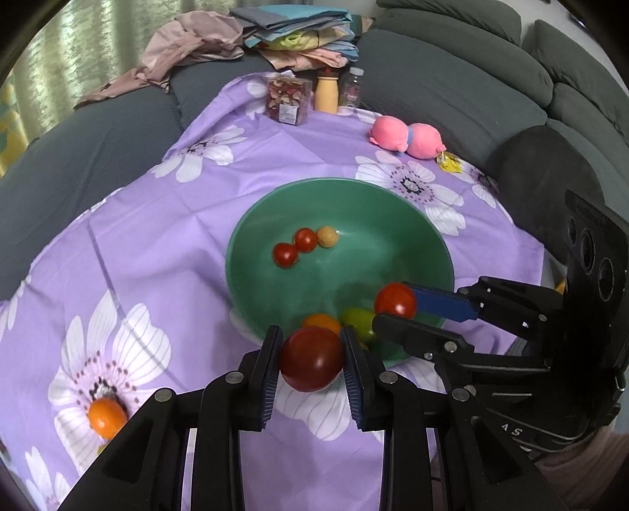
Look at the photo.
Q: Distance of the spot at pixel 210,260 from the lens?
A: Depth: 27.5 cm.
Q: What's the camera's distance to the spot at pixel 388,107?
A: Depth: 56.1 cm.
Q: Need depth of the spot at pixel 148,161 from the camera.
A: Estimated at 41.3 cm.
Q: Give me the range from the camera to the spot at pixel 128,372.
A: 18.0 cm, roughly.
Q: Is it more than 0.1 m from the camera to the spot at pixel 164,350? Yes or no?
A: yes
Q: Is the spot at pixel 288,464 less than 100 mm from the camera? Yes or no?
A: no
